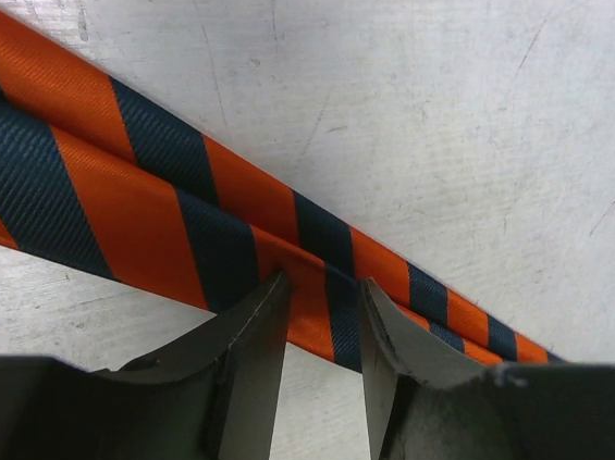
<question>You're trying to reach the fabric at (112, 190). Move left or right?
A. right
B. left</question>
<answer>B. left</answer>
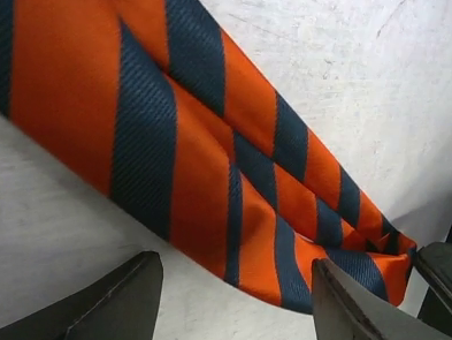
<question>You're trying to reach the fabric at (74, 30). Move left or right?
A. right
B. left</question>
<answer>B. left</answer>
